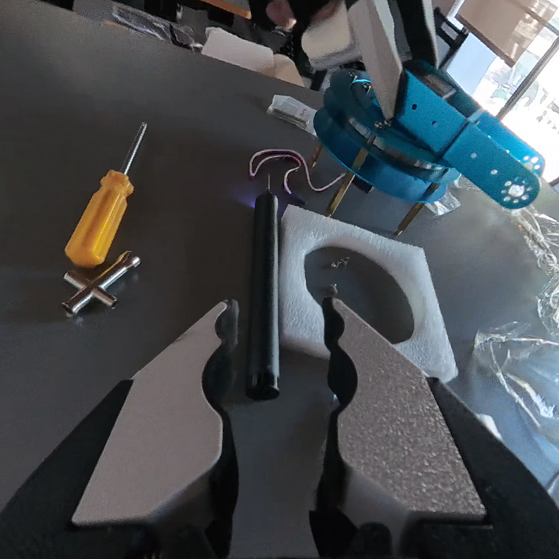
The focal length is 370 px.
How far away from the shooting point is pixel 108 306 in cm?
18.3

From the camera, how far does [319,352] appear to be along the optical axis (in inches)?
7.82

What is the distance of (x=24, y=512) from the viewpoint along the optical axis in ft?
0.192

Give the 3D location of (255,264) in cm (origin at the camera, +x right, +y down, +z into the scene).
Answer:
(-1.5, -0.5, 22.6)

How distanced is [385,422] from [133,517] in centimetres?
5.3

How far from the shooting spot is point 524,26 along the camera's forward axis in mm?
3754

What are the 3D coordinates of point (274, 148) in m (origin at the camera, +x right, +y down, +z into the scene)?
(-0.004, -0.111, 0.350)

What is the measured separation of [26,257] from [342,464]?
188 millimetres

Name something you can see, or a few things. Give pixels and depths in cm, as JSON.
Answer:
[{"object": "yellow screwdriver", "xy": [98, 224], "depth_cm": 19.6}, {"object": "cross wrench", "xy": [100, 285], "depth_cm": 18.1}, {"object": "black pen-shaped screwdriver", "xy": [263, 289], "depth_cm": 20.8}]

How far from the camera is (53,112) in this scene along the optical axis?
0.271m

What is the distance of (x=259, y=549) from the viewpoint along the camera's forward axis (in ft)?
0.427

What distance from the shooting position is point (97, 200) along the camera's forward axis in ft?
0.682

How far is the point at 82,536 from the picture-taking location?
0.179ft
